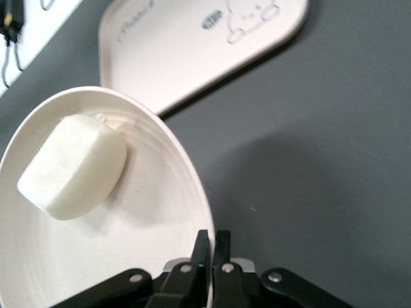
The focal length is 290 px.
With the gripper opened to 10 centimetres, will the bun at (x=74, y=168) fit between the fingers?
yes
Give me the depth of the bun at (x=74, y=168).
17 centimetres
